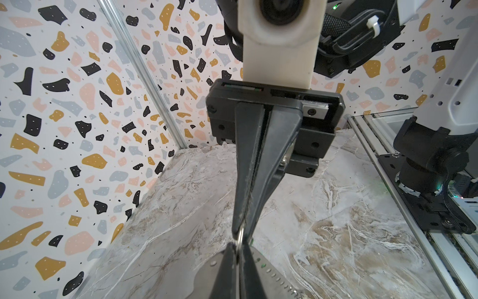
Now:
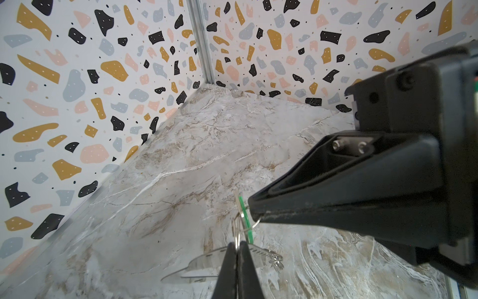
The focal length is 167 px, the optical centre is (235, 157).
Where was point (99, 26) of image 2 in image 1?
[79, 132]
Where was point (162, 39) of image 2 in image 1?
[134, 127]
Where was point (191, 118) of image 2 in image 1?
[170, 182]
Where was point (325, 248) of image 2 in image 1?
[310, 253]
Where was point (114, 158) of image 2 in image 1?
[100, 242]
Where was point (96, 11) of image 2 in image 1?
[76, 122]
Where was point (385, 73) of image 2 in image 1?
moved
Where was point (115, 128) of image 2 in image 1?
[98, 212]
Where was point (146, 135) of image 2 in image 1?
[130, 211]
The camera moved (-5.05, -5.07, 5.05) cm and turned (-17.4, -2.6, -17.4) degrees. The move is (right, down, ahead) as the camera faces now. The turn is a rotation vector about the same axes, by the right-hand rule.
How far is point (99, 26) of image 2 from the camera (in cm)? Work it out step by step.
Match in image 1: (79, 132)
Lens distortion: small, but non-square pixels can throw off triangulation
Depth by eye ≈ 37.1 cm
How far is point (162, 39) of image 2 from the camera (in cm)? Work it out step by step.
Match in image 1: (134, 127)
Lens distortion: small, but non-square pixels can throw off triangulation
Depth by eye ≈ 51.1 cm
